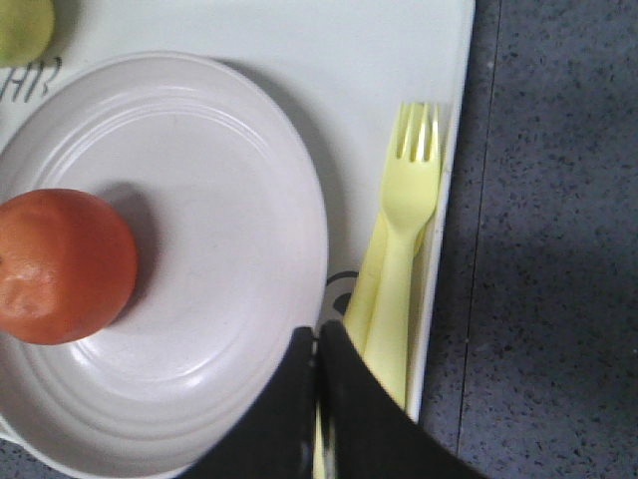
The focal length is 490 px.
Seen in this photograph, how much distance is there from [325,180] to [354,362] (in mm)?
145

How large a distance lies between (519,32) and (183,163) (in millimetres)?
171

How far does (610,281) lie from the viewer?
196 mm

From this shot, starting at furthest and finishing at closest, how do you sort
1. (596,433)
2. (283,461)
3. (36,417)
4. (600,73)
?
1. (36,417)
2. (600,73)
3. (596,433)
4. (283,461)

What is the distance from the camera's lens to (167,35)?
27.0 cm

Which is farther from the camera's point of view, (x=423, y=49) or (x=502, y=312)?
(x=423, y=49)

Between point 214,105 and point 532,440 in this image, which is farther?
point 214,105

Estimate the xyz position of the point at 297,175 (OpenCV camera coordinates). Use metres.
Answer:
(-0.009, -0.025, 0.234)

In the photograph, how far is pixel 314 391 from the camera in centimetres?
8.6

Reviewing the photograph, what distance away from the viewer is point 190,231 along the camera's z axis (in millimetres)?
246

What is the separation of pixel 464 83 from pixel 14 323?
213 millimetres

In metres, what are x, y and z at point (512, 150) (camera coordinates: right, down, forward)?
(0.085, -0.034, 0.214)

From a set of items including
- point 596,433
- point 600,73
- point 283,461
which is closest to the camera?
point 283,461

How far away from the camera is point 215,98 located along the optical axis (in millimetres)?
253

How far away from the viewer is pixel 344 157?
230 millimetres

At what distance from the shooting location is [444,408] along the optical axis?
204mm

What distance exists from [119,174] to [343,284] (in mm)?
137

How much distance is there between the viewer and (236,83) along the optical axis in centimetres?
24.3

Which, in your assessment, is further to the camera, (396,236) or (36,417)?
(36,417)

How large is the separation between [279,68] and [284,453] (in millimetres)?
213

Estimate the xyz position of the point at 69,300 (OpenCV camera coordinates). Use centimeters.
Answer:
(-10.1, 3.0, 20.3)

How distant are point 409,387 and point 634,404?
84 millimetres

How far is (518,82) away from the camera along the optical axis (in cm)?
21.8
